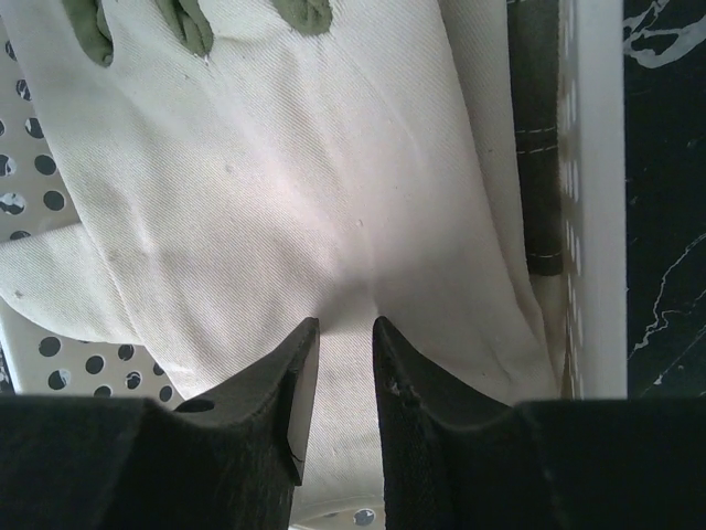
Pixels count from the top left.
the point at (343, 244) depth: 13 cm.
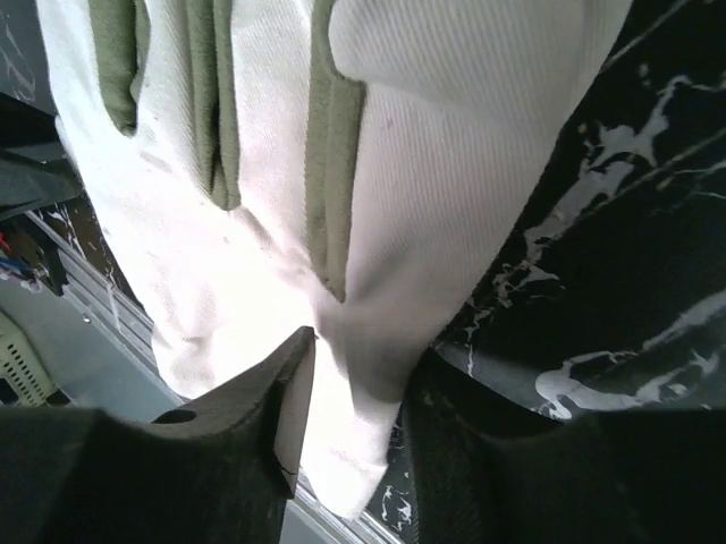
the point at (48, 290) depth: 43 cm.
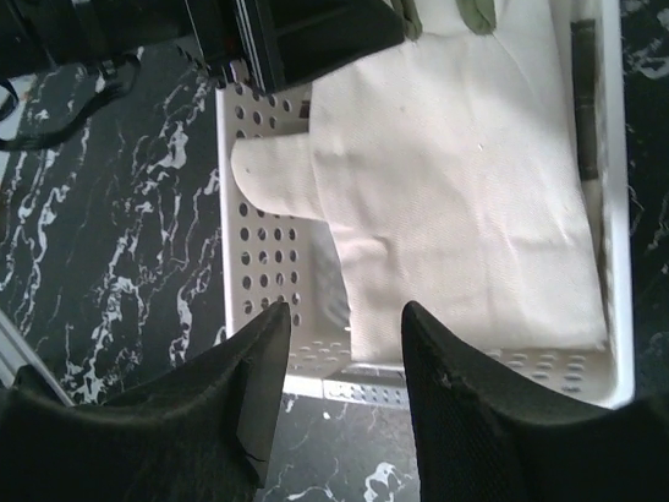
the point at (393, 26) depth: 23 cm.
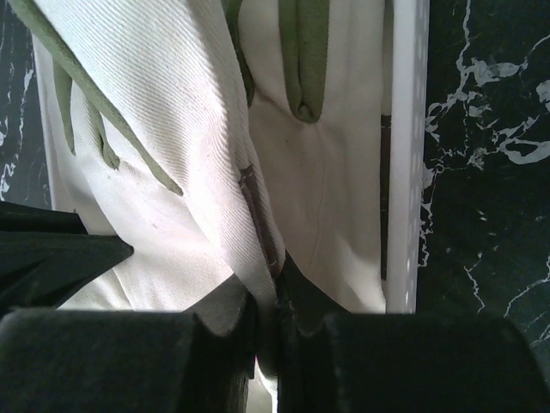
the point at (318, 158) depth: 17 cm.
